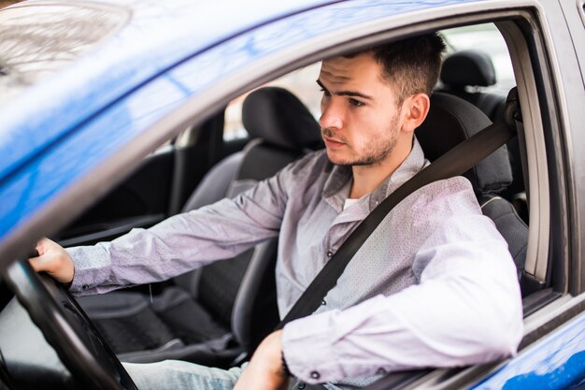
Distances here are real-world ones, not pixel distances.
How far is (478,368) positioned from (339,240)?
60cm

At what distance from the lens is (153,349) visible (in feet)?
7.49

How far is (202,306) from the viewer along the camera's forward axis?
266 cm

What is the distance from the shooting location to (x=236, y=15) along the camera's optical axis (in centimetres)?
91

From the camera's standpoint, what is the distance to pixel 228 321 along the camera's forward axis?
2494 millimetres

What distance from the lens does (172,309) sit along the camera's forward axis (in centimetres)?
263

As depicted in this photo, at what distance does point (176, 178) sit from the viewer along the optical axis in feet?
11.3

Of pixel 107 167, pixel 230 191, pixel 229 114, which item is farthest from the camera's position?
pixel 229 114

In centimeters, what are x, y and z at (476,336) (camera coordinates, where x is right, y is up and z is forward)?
(31, -24, 99)

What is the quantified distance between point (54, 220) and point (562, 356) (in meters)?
0.97

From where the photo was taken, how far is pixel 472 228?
4.07 ft

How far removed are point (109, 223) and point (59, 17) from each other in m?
2.20

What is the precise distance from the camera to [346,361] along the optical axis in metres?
1.01

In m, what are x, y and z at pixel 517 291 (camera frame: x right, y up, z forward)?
(0.41, -0.18, 1.07)

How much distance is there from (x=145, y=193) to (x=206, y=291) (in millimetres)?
954

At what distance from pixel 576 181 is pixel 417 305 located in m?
0.45

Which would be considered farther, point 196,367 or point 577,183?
point 196,367

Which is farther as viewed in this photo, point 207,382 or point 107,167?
point 207,382

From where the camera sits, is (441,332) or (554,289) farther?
(554,289)

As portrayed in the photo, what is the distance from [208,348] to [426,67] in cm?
133

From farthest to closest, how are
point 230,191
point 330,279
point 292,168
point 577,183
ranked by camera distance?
point 230,191, point 292,168, point 330,279, point 577,183

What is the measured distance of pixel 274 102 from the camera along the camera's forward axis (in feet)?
8.51

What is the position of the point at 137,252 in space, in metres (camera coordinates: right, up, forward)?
(-0.43, -0.16, 1.62)
